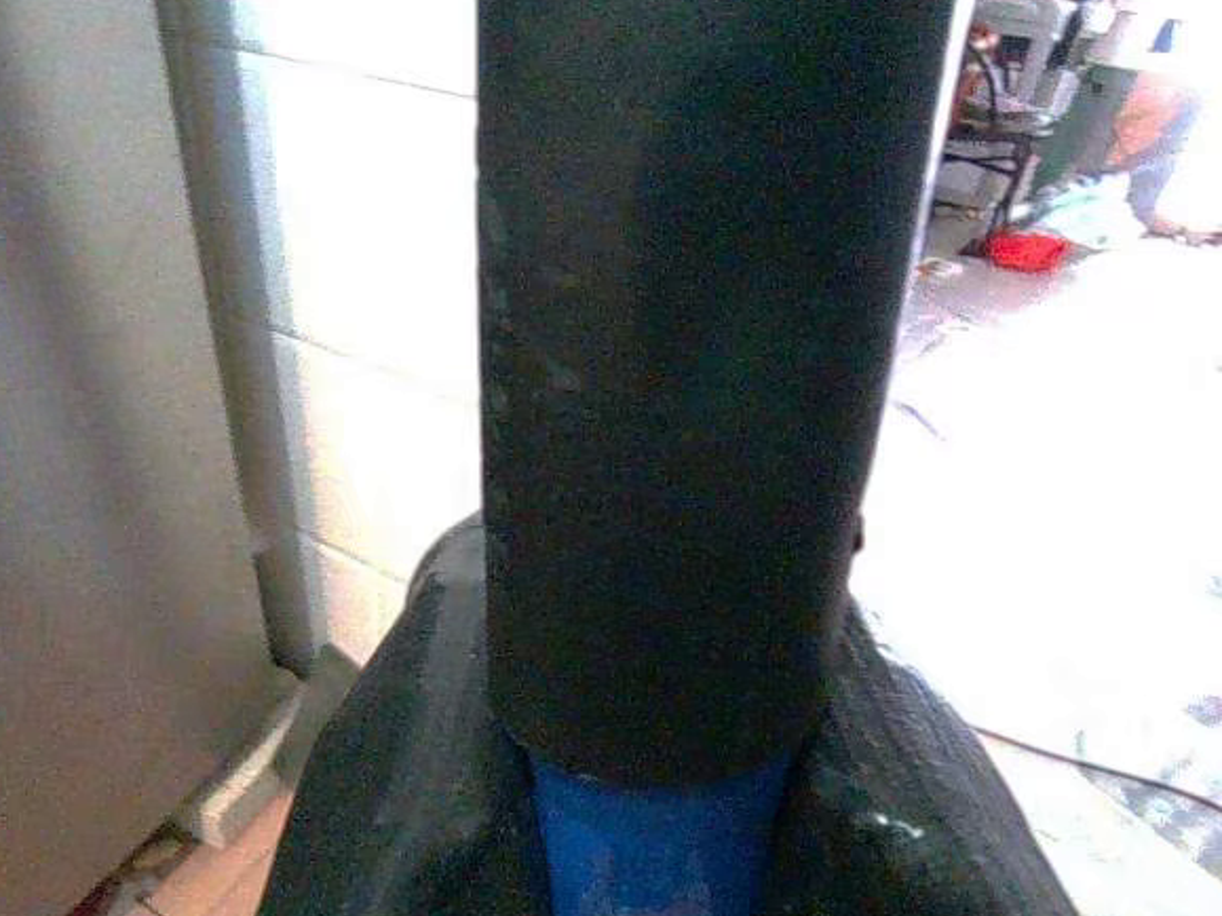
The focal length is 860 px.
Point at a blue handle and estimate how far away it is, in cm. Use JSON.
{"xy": [651, 874], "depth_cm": 6.4}
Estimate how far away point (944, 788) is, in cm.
6.1
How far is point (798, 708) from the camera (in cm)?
6.1
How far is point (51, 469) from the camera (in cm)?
58.7
